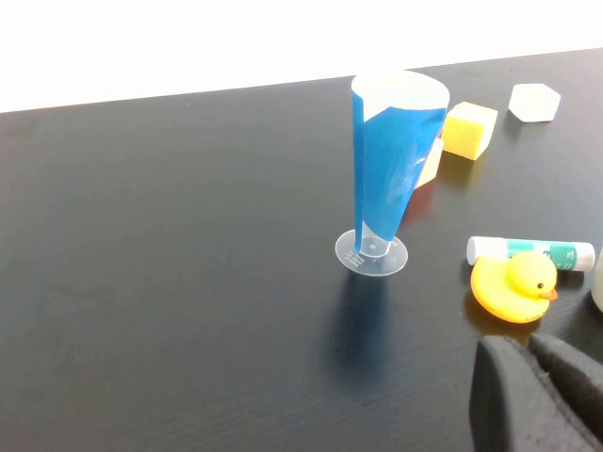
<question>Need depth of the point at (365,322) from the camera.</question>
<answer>about 35.1cm</answer>
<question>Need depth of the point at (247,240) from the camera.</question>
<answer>about 40.6cm</answer>
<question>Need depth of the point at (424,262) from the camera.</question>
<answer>about 40.4cm</answer>
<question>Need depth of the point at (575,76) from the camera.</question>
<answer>about 74.7cm</answer>
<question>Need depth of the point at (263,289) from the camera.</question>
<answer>about 36.6cm</answer>
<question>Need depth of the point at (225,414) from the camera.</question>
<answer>about 28.9cm</answer>
